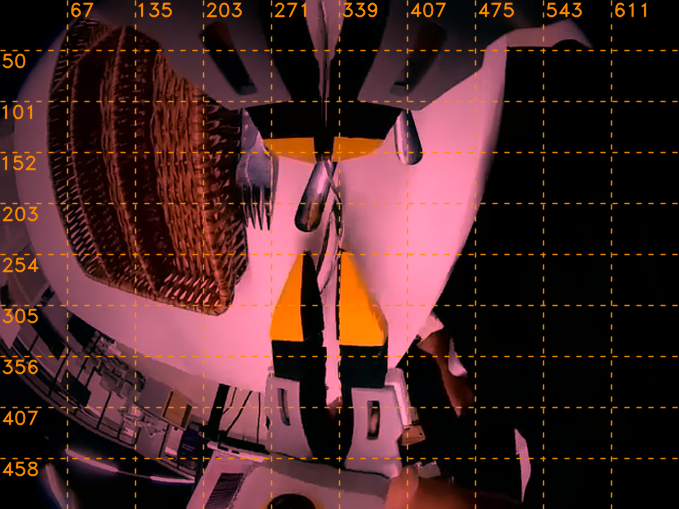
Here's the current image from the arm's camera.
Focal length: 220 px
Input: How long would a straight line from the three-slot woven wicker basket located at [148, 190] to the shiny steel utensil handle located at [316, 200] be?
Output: It's about 14.5 cm.
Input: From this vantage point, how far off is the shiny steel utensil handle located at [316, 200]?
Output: Somewhere near 15.9 cm.
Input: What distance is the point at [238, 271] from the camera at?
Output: Approximately 17.9 cm.
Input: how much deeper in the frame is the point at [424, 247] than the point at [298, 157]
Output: It's 7.6 cm deeper.
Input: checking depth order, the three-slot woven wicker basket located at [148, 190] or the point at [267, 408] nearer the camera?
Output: The nearer one is the point at [267, 408].
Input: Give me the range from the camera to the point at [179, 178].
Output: The depth is 14.5 cm.
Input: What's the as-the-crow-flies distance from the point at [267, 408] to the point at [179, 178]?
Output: It comes to 18.0 cm.
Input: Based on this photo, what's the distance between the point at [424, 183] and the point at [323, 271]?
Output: Looks like 11.3 cm.
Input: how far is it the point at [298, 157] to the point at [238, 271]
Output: Somewhere around 11.5 cm.
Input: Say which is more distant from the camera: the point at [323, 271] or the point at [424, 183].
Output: The point at [323, 271], I'd say.
